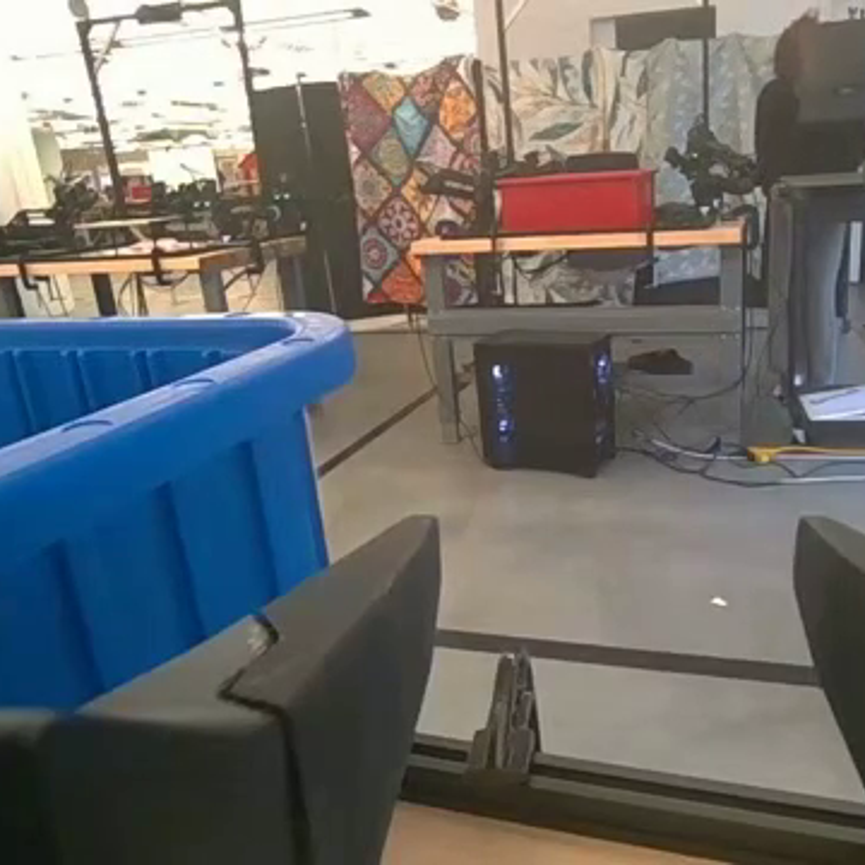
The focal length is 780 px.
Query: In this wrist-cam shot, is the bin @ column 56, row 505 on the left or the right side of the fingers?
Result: left
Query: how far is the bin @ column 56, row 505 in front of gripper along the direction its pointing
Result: 0.038 metres
